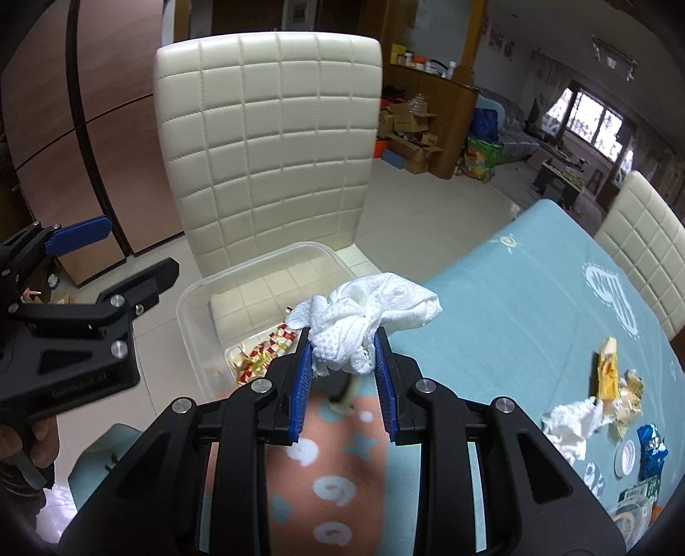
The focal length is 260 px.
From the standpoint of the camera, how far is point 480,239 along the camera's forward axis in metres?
1.573

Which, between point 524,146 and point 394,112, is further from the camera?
point 524,146

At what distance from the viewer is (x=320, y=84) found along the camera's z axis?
0.355 m

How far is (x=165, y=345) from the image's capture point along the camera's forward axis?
0.873 m

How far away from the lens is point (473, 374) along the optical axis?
16.3 centimetres

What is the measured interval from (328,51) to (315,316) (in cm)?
43.9

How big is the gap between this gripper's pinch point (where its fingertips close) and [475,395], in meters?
0.105

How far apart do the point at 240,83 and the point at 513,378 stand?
47.9 cm

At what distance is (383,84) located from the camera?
1.942 meters

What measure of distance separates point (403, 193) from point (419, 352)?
178.1 centimetres

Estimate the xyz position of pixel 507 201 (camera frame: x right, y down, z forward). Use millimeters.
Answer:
(1550, -685, 2046)

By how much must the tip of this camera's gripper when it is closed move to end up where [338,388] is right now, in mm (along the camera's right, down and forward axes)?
(-3, 33, 21)

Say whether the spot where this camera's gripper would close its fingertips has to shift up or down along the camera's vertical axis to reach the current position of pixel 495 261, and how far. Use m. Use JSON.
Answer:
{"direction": "up", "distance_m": 0.050}

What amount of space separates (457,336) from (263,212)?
0.404 meters

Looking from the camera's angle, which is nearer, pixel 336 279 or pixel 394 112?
pixel 336 279

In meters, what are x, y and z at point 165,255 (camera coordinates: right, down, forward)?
(-0.939, -0.099, 1.177)

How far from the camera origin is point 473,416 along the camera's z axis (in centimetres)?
6.5

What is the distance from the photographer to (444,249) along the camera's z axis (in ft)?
4.744

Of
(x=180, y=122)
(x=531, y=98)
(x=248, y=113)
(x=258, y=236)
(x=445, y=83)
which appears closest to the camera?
(x=180, y=122)

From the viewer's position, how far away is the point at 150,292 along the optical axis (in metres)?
0.100

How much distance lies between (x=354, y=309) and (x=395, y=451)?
3.60 inches

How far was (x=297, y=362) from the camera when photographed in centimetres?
9.0

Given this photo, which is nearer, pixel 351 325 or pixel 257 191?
pixel 351 325

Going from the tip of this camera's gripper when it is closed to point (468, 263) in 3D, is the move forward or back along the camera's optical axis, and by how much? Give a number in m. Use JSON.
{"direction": "forward", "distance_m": 0.117}

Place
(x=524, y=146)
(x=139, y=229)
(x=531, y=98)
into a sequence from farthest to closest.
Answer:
1. (x=531, y=98)
2. (x=524, y=146)
3. (x=139, y=229)

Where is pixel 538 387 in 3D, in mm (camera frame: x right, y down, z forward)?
(160, 92, 156)

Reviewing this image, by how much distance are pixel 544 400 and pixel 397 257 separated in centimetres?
123.0
